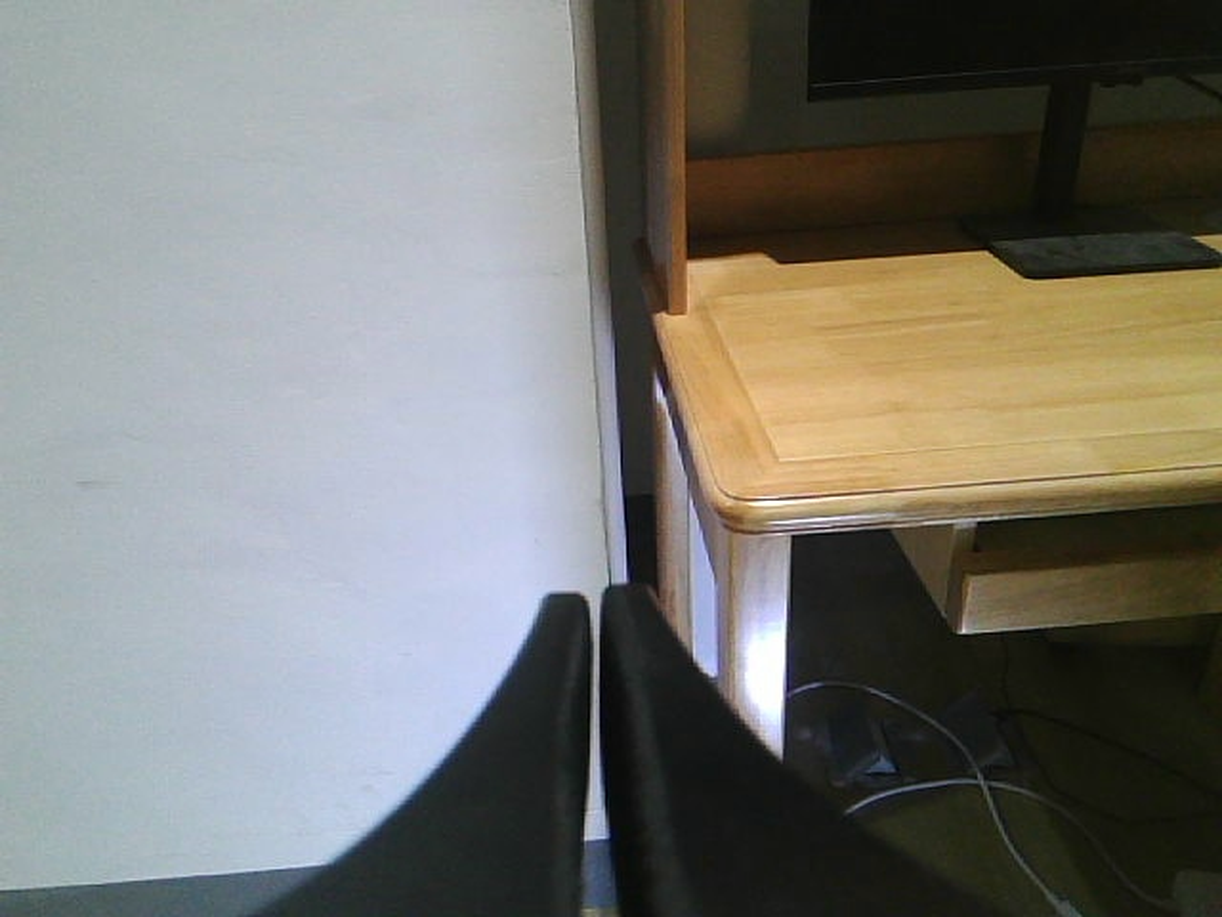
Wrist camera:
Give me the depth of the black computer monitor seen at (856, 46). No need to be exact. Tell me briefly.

The black computer monitor seen at (856, 46) sits about 77 cm away.

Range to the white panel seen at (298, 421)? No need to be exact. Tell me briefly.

Around 82 cm.

